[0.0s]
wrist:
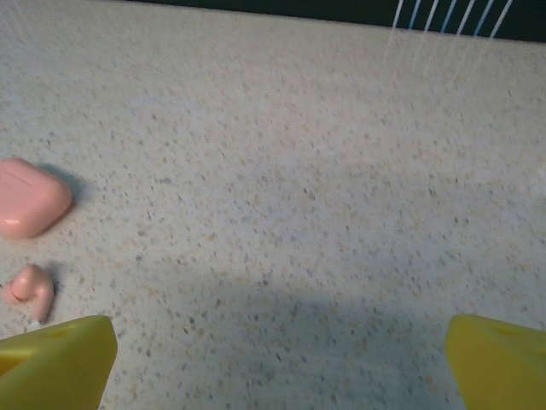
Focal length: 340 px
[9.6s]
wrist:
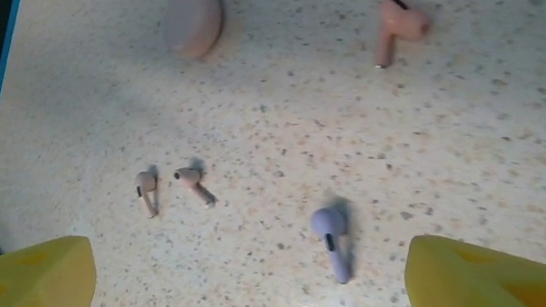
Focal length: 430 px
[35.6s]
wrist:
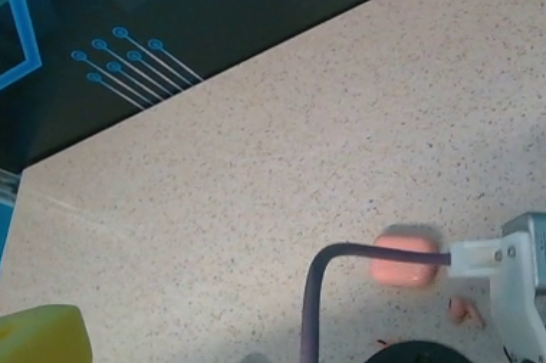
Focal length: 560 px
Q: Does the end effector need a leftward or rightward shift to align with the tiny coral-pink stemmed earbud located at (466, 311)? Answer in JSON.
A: {"value": "right"}
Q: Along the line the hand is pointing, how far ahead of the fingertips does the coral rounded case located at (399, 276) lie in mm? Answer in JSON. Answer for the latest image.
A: {"value_mm": 301}
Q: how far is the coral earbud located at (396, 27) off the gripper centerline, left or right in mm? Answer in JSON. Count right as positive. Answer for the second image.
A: {"right_mm": 63}
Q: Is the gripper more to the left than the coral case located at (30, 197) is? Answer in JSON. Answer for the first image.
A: {"value": false}
